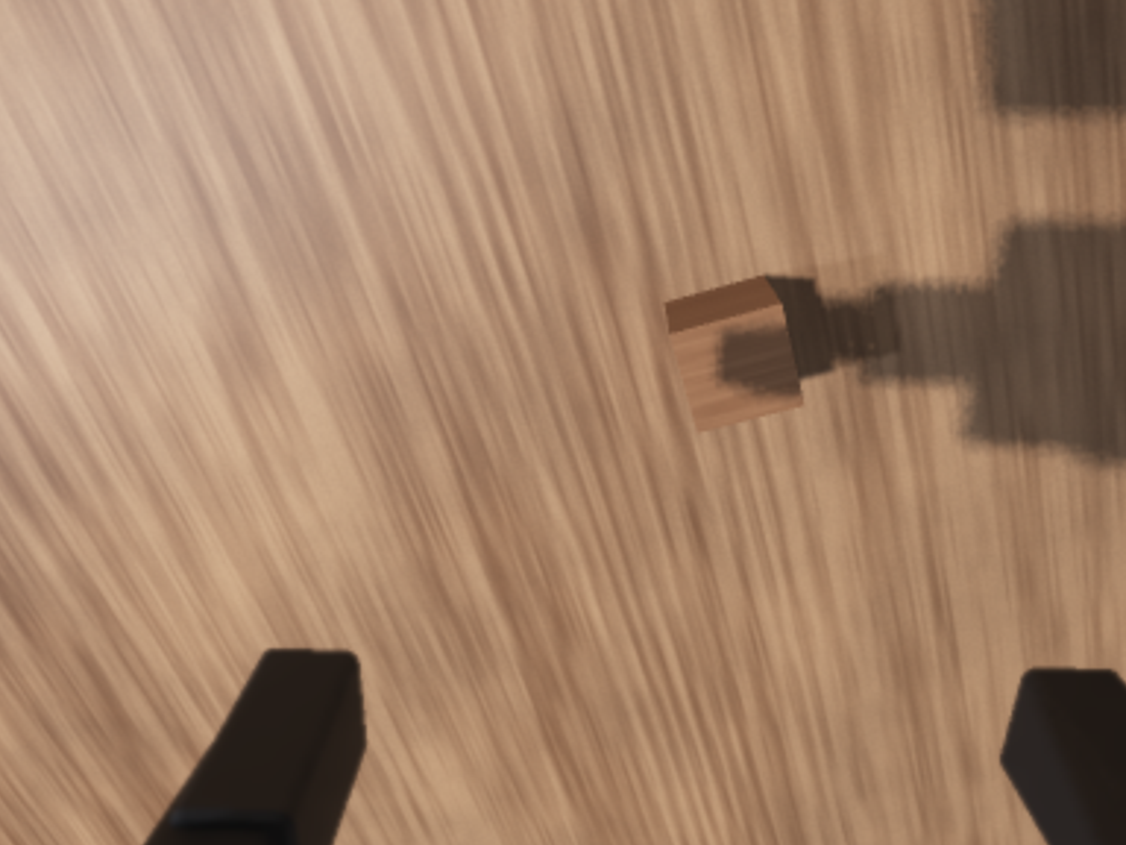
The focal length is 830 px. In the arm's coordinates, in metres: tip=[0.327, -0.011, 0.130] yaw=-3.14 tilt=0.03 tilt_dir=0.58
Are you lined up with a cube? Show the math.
Cube: pixel (734, 353)
Where the gripper would land: (647, 308)
Offset right in the image ≈ 0.018 m
Offset up in the image ≈ -0.003 m
Image right, in the arm's axes = (cos(yaw), sin(yaw)) = (cos(-3.14), sin(-3.14)) = (-1.000, -0.002)
Image up, in the arm's axes = (-sin(yaw), cos(yaw)) = (0.002, -1.000)
Move = offset right · image right + offset up · image up = 0.018 · (-1.000, -0.002) + (-0.003) · (0.002, -1.000) = (-0.018, 0.003) m
Target = tip + move = (0.327, -0.011) + (-0.018, 0.003) = (0.309, -0.008) m
Length of the move = √((-0.018)² + 0.003²) = 0.018 m
Lined up (within 0.02 m)? 0.018 < 0.02, so yes
